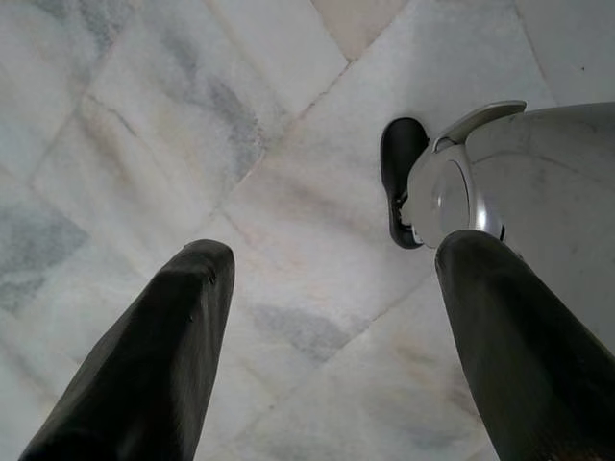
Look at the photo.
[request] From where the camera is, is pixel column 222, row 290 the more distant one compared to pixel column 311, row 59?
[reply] No
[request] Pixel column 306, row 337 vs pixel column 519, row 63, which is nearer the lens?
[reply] The closer one is pixel column 519, row 63.
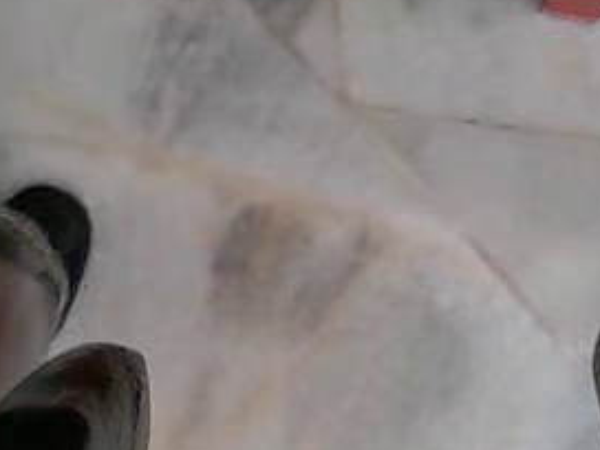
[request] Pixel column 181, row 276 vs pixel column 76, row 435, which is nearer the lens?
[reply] The closer one is pixel column 76, row 435.
